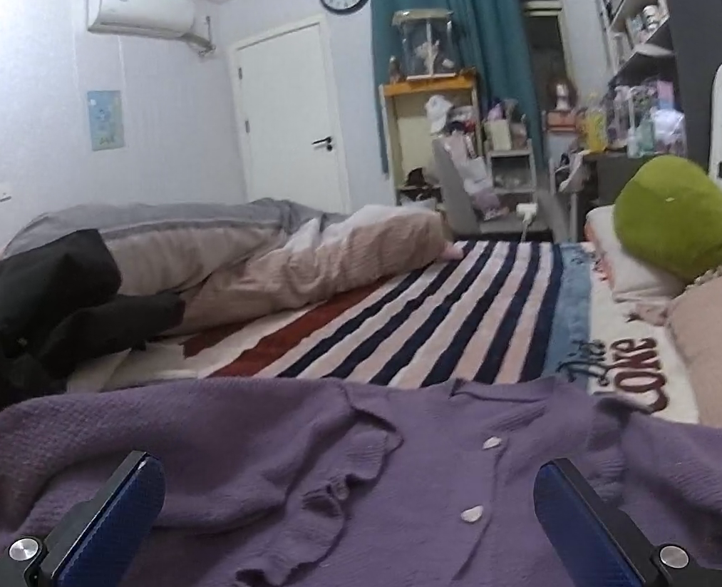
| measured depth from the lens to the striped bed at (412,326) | 79.2 centimetres |
